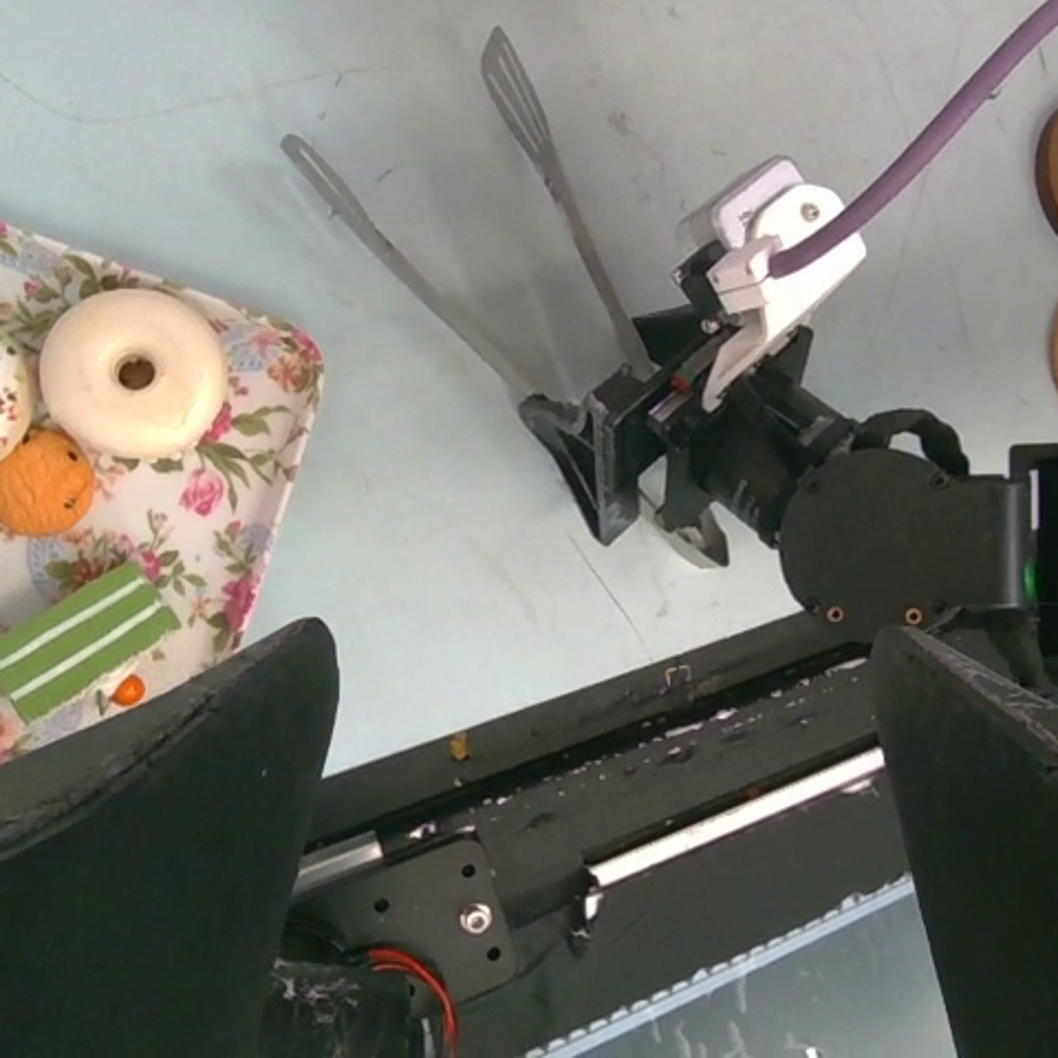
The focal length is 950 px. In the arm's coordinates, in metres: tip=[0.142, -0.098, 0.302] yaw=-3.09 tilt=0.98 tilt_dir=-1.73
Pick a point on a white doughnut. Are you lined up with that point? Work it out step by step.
White doughnut: pixel (131, 373)
Going straight down, the gripper lands at: (407, 611)
Gap right in the picture: about -0.116 m
Gap up in the picture: about 0.099 m
Picture right, in the arm's axes = (cos(yaw), sin(yaw)) = (cos(-3.09), sin(-3.09)) = (-0.999, -0.052)
Picture up, in the arm's axes = (-sin(yaw), cos(yaw)) = (0.052, -0.999)
Move = gap right * picture right + gap up * picture up = -0.116 * (-0.999, -0.052) + 0.099 * (0.052, -0.999) = (0.121, -0.093) m
Target = tip + move = (0.142, -0.098) + (0.121, -0.093) = (0.263, -0.191) m
Distance to move = sqrt(0.121^2 + (-0.093)^2) = 0.153 m
Lined up (within 0.02 m)? 0.153 >= 0.02, so no
